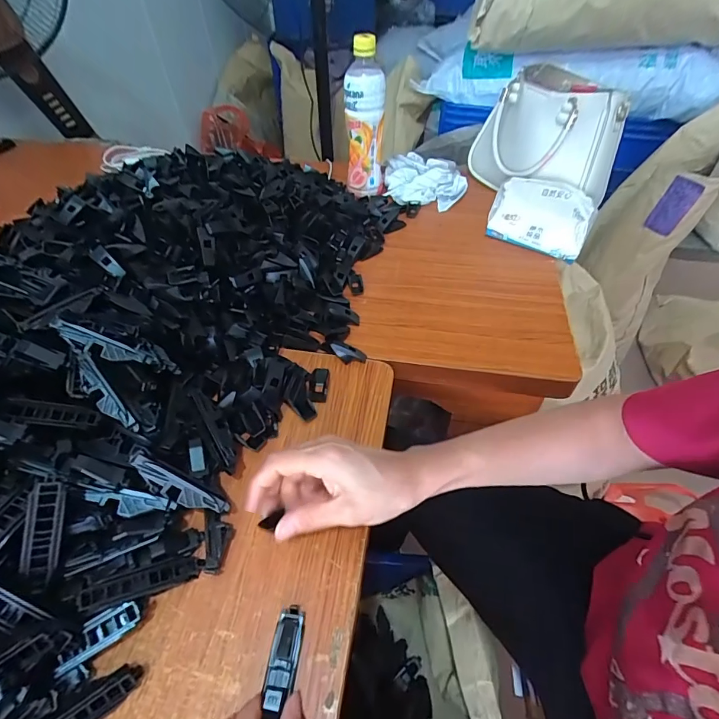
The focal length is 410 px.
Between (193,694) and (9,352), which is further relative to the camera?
(9,352)

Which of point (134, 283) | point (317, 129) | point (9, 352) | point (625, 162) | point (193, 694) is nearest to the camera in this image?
point (193, 694)

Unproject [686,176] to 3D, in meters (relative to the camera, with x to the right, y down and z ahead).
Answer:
(0.522, -0.292, 0.654)

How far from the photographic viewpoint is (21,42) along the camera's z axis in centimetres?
80.7

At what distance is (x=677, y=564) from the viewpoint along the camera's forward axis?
26.2cm

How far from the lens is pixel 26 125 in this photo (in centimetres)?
101.1

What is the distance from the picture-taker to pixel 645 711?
0.248m

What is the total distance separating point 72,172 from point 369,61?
0.700 metres

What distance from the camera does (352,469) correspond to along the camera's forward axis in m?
0.288

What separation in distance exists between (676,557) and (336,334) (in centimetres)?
34.5

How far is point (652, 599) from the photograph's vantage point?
274mm

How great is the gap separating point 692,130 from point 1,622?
3.787 feet

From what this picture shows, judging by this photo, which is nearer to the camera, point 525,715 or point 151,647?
point 151,647

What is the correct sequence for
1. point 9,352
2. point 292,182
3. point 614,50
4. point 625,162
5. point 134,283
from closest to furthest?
point 9,352 < point 134,283 < point 292,182 < point 614,50 < point 625,162

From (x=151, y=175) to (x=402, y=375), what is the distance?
1.330 feet

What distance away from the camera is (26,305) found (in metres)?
0.398

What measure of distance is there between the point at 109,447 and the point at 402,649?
57.4cm

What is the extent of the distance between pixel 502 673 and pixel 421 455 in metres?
0.394

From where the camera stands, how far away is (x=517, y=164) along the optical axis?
62.8 cm

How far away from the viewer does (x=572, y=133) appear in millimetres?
560

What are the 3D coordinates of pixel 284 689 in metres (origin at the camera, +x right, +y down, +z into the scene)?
(-0.047, 0.209, 0.260)

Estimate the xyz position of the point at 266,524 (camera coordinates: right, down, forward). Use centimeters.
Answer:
(-6.9, 12.2, 30.4)

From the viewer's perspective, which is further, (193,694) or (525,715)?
(525,715)
